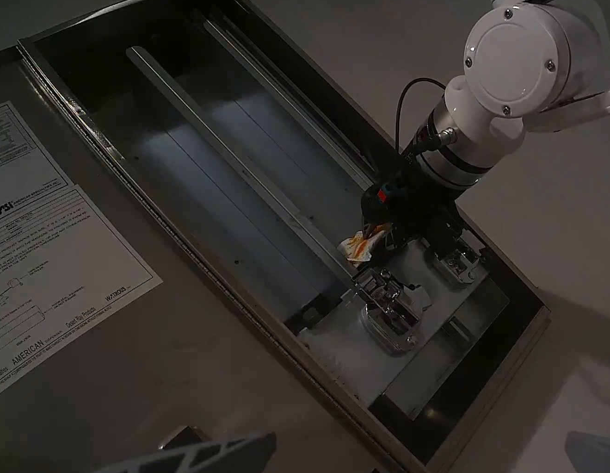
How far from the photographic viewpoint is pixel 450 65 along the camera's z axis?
77.3 cm

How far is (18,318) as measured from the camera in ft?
1.260

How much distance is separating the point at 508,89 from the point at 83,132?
0.416m

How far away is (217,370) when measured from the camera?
1.344ft

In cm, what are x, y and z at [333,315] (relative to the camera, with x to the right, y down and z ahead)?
(2.6, 8.0, 46.9)

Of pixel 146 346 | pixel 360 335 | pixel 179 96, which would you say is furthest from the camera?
pixel 179 96

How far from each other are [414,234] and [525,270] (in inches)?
10.06

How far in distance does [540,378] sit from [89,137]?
23.51 inches

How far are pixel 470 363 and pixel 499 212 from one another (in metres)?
0.287

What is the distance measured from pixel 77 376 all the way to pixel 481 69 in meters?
0.390

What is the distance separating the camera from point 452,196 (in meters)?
0.426

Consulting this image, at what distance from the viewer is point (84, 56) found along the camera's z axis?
1.984 ft

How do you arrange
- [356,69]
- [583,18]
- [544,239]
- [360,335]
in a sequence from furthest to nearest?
1. [356,69]
2. [544,239]
3. [360,335]
4. [583,18]

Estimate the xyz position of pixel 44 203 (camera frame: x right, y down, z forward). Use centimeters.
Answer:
(-24.8, -3.5, 45.2)

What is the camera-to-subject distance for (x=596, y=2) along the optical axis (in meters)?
0.280

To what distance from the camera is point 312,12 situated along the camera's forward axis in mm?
792

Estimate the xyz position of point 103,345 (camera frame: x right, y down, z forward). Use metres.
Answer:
(-0.172, 0.088, 0.393)

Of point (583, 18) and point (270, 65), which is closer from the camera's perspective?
point (583, 18)

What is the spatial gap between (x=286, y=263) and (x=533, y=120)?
34.8 cm

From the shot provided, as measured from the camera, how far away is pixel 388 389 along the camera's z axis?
1.434ft

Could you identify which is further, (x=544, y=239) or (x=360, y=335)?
(x=544, y=239)

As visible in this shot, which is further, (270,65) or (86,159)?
(270,65)

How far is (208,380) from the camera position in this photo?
0.402 metres
